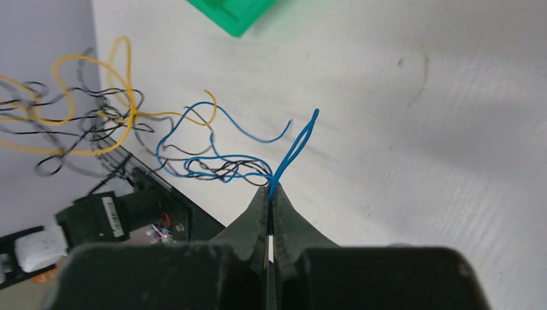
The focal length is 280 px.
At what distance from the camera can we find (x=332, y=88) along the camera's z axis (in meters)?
0.23

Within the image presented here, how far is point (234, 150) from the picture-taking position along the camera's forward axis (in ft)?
1.08

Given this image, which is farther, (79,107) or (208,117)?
(79,107)

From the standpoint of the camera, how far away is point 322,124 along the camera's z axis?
24.1 centimetres

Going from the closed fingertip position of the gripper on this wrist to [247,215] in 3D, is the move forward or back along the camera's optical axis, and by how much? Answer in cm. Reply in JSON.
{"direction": "back", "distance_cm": 4.9}

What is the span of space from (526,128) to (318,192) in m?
0.15

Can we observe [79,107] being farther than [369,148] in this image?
Yes

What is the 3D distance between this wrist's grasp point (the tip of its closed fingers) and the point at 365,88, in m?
0.12

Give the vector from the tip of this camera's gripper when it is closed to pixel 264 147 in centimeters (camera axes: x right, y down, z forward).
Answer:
(-0.8, -2.8, 14.4)

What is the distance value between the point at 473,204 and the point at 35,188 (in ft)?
2.73

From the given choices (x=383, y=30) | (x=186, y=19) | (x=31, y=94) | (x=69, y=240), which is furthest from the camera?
(x=31, y=94)

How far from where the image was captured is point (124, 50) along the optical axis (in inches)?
18.87

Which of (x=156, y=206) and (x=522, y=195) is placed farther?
(x=156, y=206)

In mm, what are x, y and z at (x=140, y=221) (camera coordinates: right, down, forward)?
(-225, 108, 469)

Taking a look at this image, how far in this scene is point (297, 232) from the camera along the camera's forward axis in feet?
0.27

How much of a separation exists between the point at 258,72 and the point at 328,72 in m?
0.08

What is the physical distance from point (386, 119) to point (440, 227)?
84 millimetres

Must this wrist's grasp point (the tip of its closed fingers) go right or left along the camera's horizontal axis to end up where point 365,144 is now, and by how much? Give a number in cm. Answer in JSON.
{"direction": "right", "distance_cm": 7.3}

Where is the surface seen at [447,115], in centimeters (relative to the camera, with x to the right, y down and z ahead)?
(11.1, -2.7, 17.7)

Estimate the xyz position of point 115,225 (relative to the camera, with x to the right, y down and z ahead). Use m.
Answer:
(-0.247, 0.106, 0.432)

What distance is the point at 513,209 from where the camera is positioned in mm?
164

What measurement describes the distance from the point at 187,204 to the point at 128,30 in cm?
30.0

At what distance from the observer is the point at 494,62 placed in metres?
0.16

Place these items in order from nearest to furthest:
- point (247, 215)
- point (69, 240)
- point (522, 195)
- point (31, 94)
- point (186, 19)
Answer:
point (247, 215)
point (522, 195)
point (186, 19)
point (69, 240)
point (31, 94)

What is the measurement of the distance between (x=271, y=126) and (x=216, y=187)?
13.5 cm

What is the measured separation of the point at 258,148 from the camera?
0.30 metres

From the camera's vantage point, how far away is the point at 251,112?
297 millimetres
